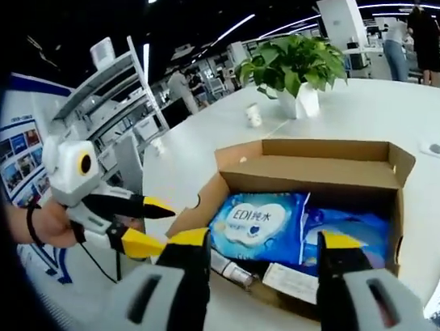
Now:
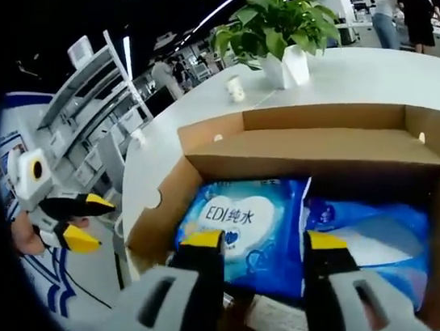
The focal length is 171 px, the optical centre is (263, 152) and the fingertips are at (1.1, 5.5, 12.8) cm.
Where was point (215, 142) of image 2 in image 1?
[241, 163]
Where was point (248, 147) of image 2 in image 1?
[268, 169]
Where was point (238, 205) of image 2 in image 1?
[259, 209]
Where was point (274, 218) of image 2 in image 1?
[285, 218]
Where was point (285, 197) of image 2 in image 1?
[292, 205]
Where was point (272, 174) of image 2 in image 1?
[284, 189]
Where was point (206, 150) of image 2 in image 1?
[236, 168]
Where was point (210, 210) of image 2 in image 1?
[237, 213]
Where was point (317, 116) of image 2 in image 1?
[320, 148]
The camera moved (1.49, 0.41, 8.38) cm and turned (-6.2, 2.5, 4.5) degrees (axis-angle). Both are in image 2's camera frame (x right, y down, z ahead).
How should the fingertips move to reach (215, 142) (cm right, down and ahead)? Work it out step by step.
Match in image 1: (241, 163)
Lens distortion: small
With the camera's turn undone = (241, 163) rotated by (6.2, -2.5, -4.5) degrees = (234, 146)
Disparity in x = 234 − 215 = 19 px
Pixels from centre = 234 − 263 = -29 px
Depth = (focal length × move right − pixels from centre × move ahead) ÷ disparity = (171 × 1.49 − (-29) × 8.38) ÷ 19 = (254.79 − (-243.02)) ÷ 19 = 497.81 ÷ 19 = 26.2 cm
Right of the camera ≈ -7.5 cm
Down from the camera ≈ -1.6 cm
From the fingertips = (right, down, depth) − fingertips = (-7.5, -1.6, 26.2) − (1.1, 5.5, 12.8) = (-8.6, -7.1, 13.4) cm
Is that point where the fingertips would close? no
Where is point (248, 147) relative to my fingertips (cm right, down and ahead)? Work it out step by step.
Match in image 1: (268, 169)
Lens distortion: small
With the camera's turn undone = (268, 169) rotated by (6.2, -2.5, -4.5) degrees = (261, 150)
Disparity in x = 261 − 248 = 13 px
Pixels from centre = 261 − 263 = -2 px
Depth = (focal length × move right − pixels from centre × move ahead) ÷ disparity = (171 × 1.49 − (-2) × 8.38) ÷ 13 = (254.79 − (-16.76)) ÷ 13 = 271.55 ÷ 13 = 20.9 cm
Right of the camera = (x − centre x) × depth ÷ focal length = (248 − 263) × 20.9 ÷ 171 = -1.8 cm
Down from the camera = (y − centre y) × depth ÷ focal length = (147 − 152) × 20.9 ÷ 171 = -0.6 cm
From the fingertips = (right, down, depth) − fingertips = (-1.8, -0.6, 20.9) − (1.1, 5.5, 12.8) = (-2.9, -6.1, 8.1) cm
Is that point where the fingertips would close? no
